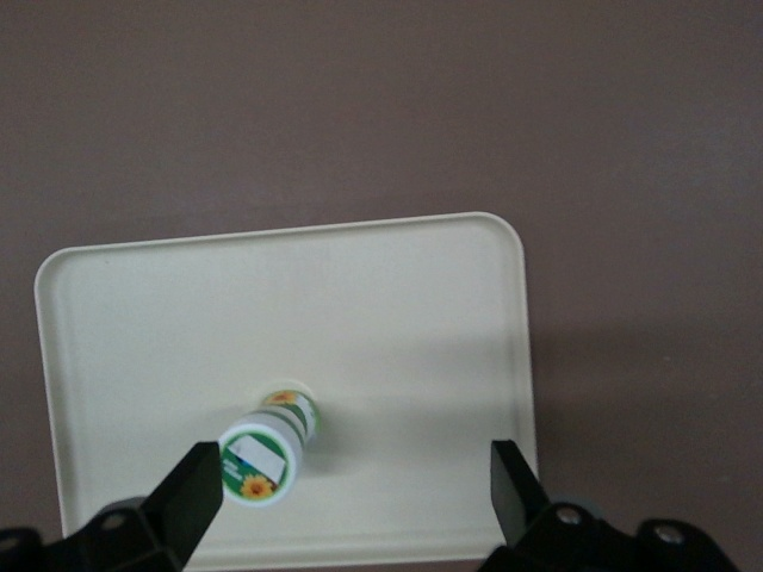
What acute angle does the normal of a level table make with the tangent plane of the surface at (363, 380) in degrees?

Around 90°

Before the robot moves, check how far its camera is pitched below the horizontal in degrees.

Around 86°

